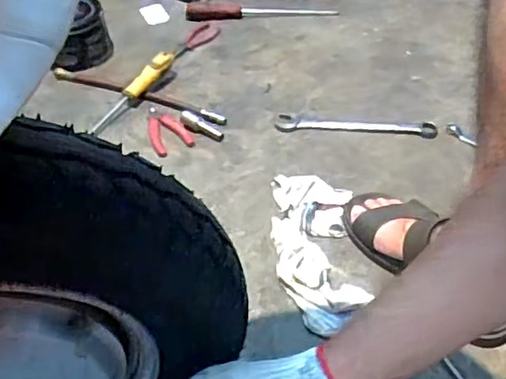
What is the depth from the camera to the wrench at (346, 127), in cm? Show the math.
Edges: (274, 123), (438, 131)
True span across the view ≈ 26.2 cm
Apparent span = √((438 - 274)² + (131 - 123)²) = 164 px
Focal length ≈ 560 px
Distance = focal length × true span / apparent span = 560 × 26.2 / 164 = 89.5 cm
